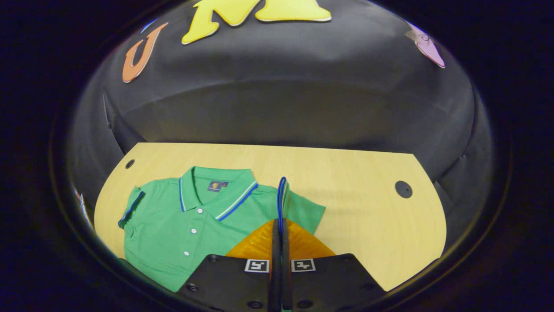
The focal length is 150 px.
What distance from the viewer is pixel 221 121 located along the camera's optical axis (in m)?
0.329

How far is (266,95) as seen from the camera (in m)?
0.269

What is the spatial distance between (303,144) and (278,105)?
128mm

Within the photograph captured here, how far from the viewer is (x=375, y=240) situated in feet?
0.483

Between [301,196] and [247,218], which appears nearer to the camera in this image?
[247,218]

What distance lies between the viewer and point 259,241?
0.304 ft

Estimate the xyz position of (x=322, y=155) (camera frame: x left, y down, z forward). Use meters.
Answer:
(-0.110, -0.003, 0.329)

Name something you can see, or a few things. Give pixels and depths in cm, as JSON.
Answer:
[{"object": "button placket", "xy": [191, 230], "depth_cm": 17.6}, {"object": "table", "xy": [358, 195], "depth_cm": 22.9}]

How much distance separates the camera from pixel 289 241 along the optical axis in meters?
0.093

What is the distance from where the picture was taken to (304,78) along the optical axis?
23.1cm

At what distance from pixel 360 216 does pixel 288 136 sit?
0.254 m

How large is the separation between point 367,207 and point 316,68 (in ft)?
1.002

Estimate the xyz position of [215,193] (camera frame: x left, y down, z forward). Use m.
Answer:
(0.118, 0.080, 0.246)

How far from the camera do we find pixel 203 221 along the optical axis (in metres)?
0.195

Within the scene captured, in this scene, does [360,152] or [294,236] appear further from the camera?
[360,152]

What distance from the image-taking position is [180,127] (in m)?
0.354

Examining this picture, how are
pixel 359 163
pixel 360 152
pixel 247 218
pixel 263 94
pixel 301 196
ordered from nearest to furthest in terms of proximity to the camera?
pixel 247 218 < pixel 301 196 < pixel 263 94 < pixel 359 163 < pixel 360 152

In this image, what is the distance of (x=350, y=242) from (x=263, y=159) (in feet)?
0.853
